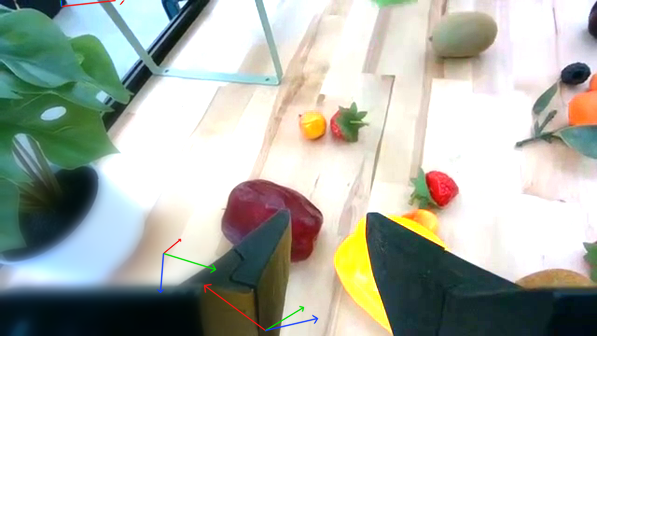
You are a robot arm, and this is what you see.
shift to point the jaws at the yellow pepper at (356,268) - 27 millimetres to the right, then 75 millimetres down.
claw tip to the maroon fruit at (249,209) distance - 140 millimetres.
